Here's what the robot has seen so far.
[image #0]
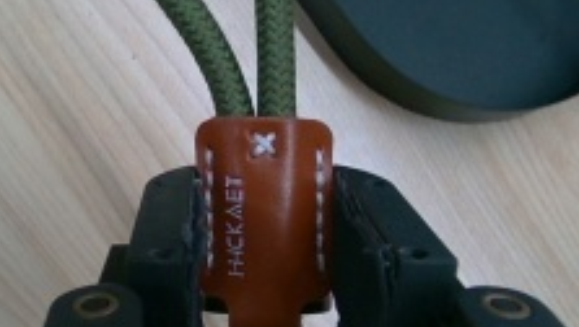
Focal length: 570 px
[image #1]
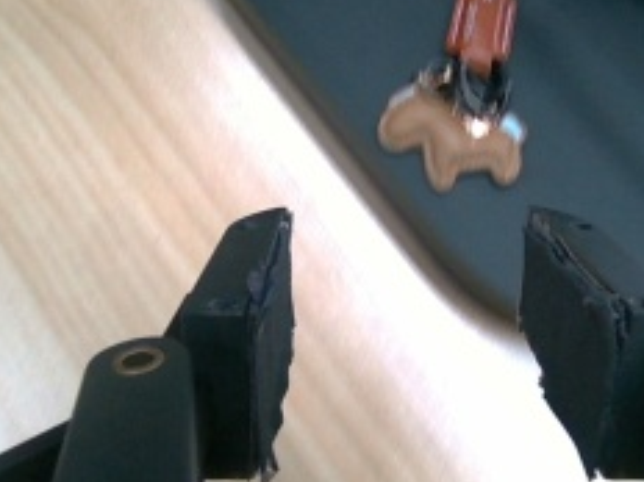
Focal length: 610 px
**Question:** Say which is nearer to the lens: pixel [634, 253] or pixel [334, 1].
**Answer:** pixel [634, 253]

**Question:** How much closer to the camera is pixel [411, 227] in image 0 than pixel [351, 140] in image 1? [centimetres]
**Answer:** 15.0

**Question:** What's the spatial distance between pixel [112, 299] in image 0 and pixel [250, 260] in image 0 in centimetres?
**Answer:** 2.9

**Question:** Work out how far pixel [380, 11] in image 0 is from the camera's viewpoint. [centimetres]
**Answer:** 25.9

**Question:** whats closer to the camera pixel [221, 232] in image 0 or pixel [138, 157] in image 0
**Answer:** pixel [221, 232] in image 0

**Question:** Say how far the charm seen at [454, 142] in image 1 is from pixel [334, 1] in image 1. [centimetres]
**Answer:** 8.4

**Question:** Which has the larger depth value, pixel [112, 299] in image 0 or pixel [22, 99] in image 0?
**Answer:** pixel [22, 99] in image 0

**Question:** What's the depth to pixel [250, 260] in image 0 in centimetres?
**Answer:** 9.3

